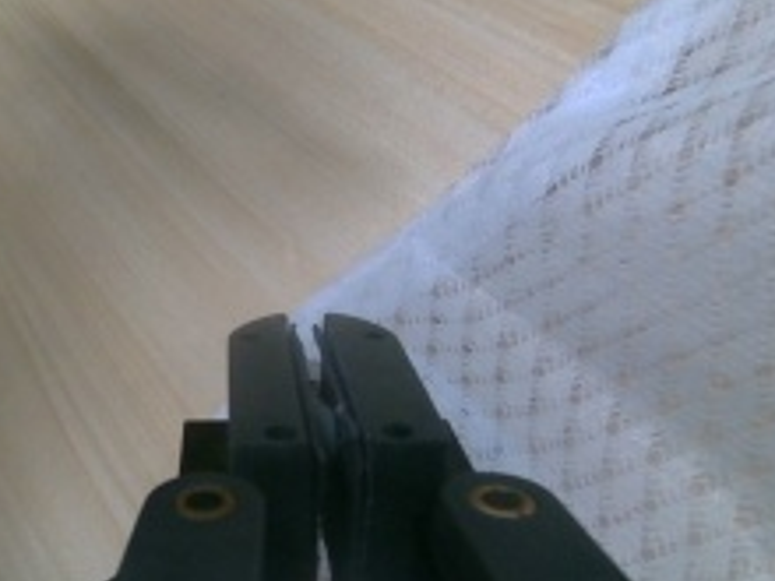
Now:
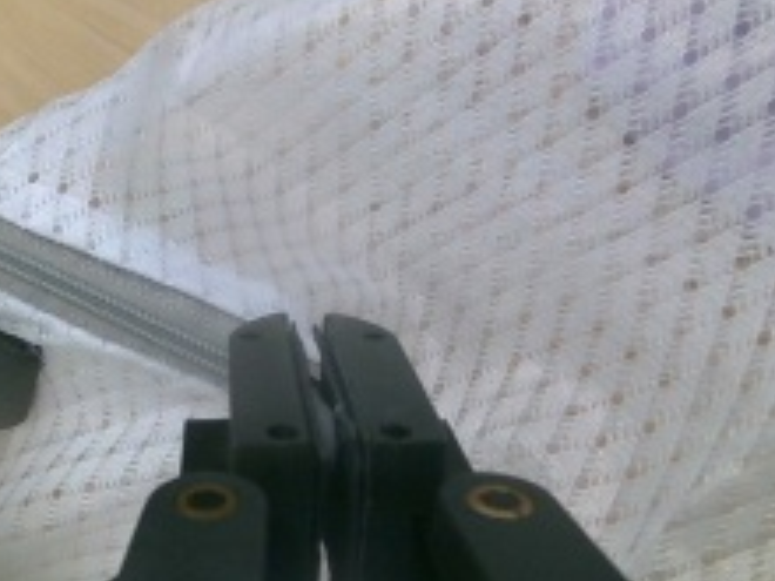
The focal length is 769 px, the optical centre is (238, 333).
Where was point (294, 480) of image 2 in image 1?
on the gripper
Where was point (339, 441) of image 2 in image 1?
on the gripper
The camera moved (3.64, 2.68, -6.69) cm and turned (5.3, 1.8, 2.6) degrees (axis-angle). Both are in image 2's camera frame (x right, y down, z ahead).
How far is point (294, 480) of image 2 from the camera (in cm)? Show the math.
Match in image 1: it moves with the camera, so can't triangulate
Depth by eye ~ 7.8 cm
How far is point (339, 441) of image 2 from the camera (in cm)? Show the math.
Match in image 1: it moves with the camera, so can't triangulate
Depth by eye ~ 8.5 cm
